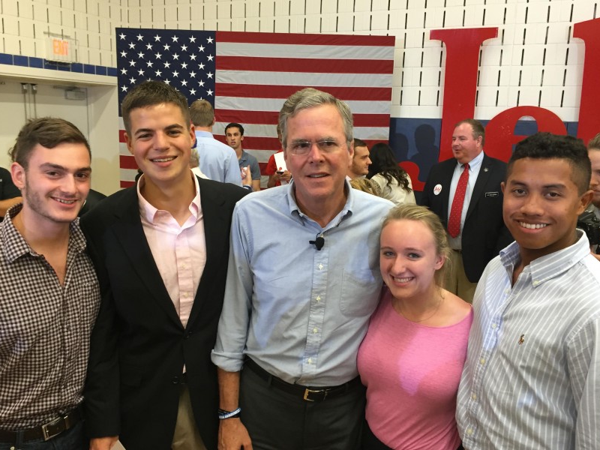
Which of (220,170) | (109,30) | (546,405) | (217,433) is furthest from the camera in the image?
(109,30)

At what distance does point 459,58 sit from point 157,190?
4.99 meters

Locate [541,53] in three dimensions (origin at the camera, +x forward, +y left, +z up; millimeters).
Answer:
(5580, -2843, 2020)

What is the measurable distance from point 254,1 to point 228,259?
5.83 metres

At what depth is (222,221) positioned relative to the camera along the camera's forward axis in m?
1.91

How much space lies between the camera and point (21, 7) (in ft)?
19.3

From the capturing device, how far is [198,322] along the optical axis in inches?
74.0

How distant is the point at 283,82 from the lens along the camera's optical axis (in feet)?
20.0

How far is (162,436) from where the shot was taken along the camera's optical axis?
1917 millimetres

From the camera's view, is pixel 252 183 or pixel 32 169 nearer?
pixel 32 169

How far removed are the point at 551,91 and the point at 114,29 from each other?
622 cm

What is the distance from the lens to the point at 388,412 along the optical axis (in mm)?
1769

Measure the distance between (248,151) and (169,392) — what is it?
15.5ft

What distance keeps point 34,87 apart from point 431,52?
5.32m

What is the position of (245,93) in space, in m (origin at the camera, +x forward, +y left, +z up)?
(6.15, 0.71, 1.71)

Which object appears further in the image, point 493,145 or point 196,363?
point 493,145

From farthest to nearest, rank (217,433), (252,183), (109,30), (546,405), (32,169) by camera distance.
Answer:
(109,30)
(252,183)
(217,433)
(32,169)
(546,405)

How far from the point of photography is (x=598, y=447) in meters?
1.15

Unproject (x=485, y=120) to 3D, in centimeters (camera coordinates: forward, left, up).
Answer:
(585, -230, 129)

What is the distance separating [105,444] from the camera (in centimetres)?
184

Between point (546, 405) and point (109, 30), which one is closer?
point (546, 405)

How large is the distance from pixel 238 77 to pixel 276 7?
132 cm

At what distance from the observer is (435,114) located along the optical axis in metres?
6.07
